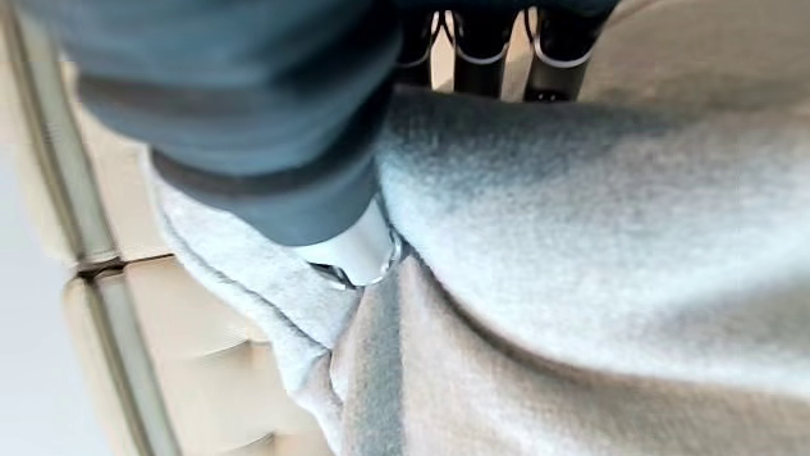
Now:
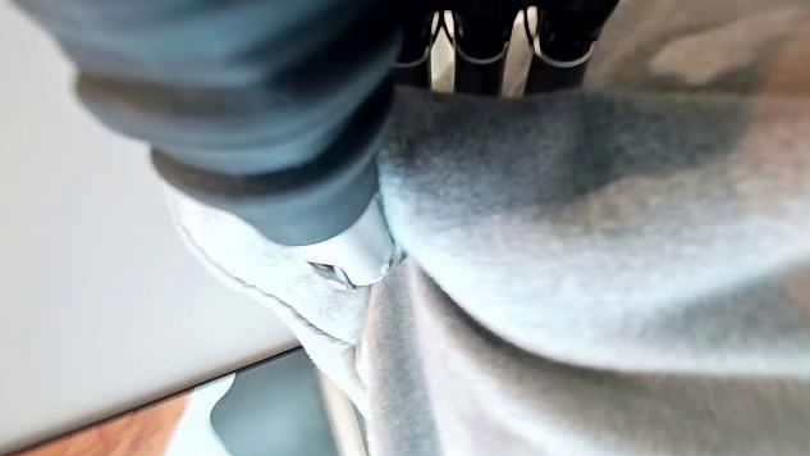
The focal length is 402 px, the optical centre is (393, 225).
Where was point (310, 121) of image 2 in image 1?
on the gripper
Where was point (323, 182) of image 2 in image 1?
on the gripper
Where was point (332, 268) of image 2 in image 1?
moved
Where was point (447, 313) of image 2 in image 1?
moved
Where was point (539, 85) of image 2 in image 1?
on the gripper
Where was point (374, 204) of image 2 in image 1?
moved
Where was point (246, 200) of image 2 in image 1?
on the gripper
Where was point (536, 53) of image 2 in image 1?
on the gripper
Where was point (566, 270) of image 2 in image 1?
moved
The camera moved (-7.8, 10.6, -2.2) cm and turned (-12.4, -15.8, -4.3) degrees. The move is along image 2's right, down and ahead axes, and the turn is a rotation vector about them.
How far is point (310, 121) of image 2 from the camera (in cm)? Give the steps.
Same point in image 1: it moves with the camera, so can't triangulate
Depth ~ 6.0 cm
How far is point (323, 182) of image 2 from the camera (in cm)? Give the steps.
Same point in image 1: it moves with the camera, so can't triangulate
Depth ~ 7.2 cm
